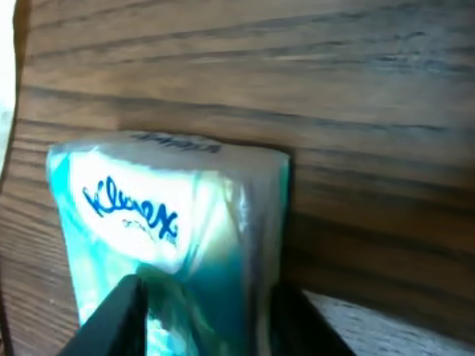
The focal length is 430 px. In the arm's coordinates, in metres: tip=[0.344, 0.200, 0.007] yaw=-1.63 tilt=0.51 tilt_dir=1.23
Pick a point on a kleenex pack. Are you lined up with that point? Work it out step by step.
Kleenex pack: at (159, 217)
Spot straight below the gripper: (219, 299)
Error right in the image ≈ -0.011 m
Error up in the image ≈ 0.020 m
Image right, in the arm's axes = (cos(yaw), sin(yaw)) = (cos(-1.63), sin(-1.63)) = (-0.059, -0.998)
Image up, in the arm's axes = (-sin(yaw), cos(yaw)) = (0.998, -0.059)
Move = error right * image right + error up * image up = -0.011 * (-0.059, -0.998) + 0.020 * (0.998, -0.059) = (0.021, 0.010) m
Target = tip + move = (0.344, 0.200) + (0.021, 0.010) = (0.365, 0.210) m
Length of the move = sqrt(0.021^2 + 0.010^2) = 0.023 m
Lined up (within 0.02 m)? 0.023 >= 0.02, so no
